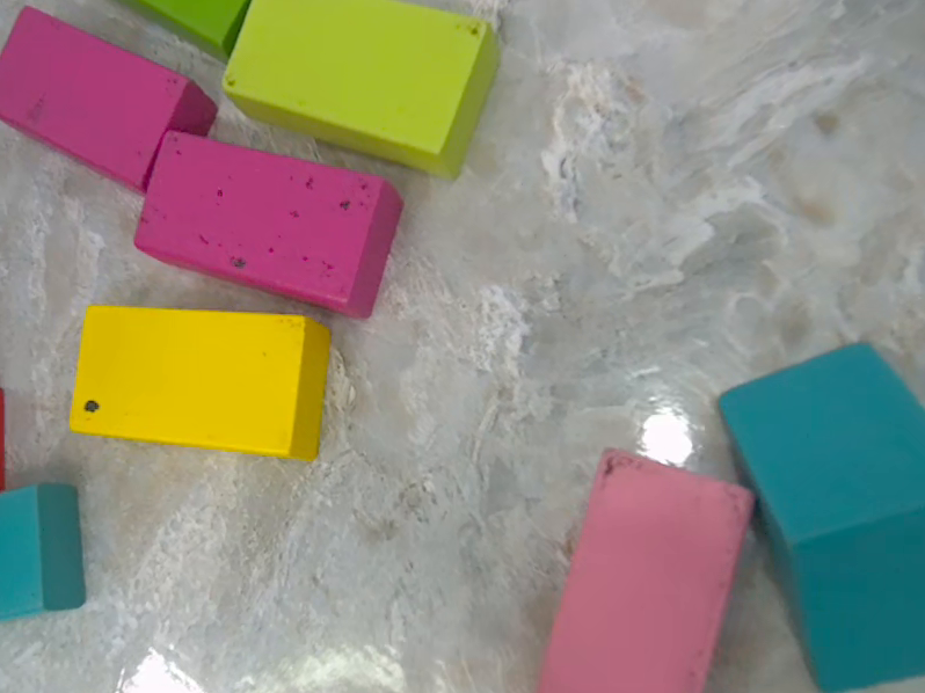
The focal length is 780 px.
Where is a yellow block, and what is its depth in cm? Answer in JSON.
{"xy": [192, 378], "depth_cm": 18.3}
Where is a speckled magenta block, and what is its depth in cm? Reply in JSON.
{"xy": [285, 224], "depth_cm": 18.0}
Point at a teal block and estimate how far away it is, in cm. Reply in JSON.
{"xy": [865, 484], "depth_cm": 13.1}
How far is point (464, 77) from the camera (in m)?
0.170
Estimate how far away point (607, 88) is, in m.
0.177
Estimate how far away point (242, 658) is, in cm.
18.6
